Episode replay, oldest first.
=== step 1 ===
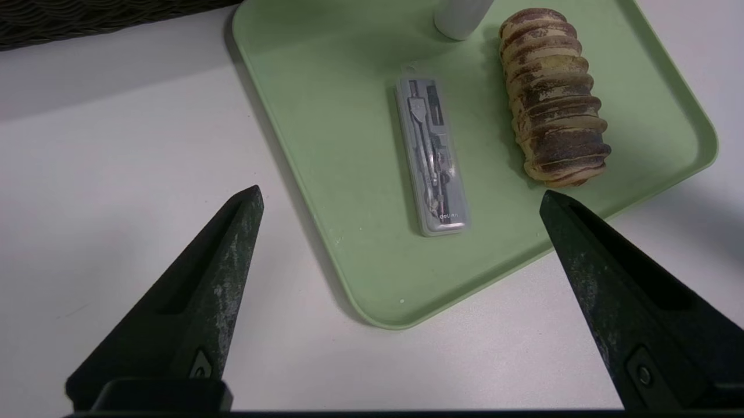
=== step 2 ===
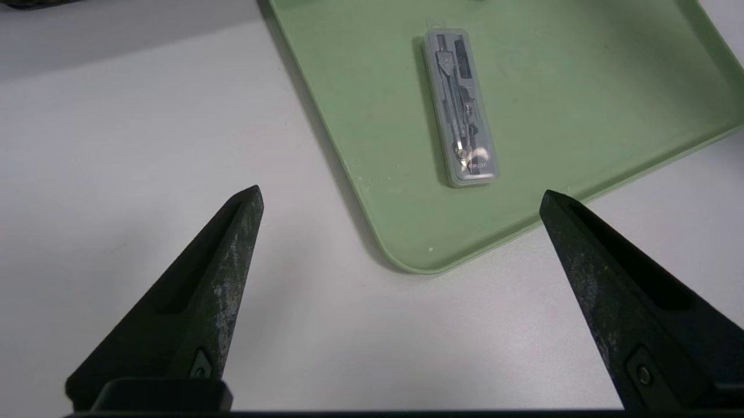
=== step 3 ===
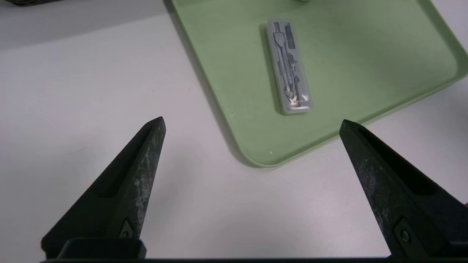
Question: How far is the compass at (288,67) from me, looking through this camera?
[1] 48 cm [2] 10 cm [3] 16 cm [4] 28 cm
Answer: [4]

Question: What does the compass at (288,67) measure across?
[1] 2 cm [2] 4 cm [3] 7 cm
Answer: [2]

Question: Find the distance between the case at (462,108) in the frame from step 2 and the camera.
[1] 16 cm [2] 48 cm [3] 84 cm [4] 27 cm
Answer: [4]

